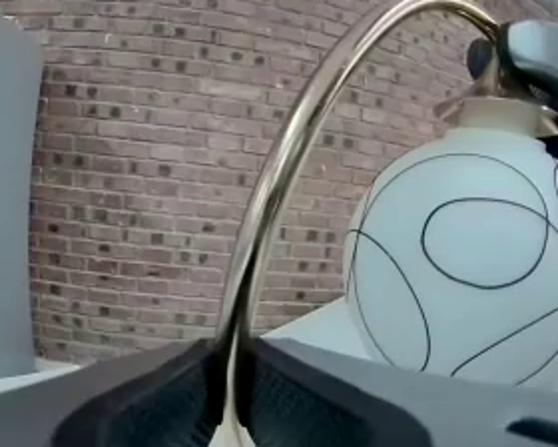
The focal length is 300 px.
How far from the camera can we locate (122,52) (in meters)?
0.806

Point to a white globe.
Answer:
(475, 252)

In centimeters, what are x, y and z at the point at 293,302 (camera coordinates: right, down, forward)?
(6.2, 31.0, 118.5)

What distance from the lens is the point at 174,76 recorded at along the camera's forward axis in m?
0.876

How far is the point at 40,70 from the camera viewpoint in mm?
672

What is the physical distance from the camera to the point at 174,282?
3.368 feet

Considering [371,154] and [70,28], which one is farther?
[371,154]

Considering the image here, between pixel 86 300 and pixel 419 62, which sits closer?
pixel 86 300

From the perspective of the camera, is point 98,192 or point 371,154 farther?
point 371,154

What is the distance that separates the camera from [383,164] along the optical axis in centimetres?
117.3

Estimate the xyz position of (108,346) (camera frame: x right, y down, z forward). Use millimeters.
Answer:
(-632, 487, 1004)

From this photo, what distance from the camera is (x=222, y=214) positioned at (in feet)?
3.364

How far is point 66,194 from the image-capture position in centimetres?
84.9

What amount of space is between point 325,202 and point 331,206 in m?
0.030

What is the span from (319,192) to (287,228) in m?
0.177

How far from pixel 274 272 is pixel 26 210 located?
2.913ft

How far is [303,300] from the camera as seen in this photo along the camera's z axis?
119.6cm

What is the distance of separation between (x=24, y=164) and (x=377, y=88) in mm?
1269
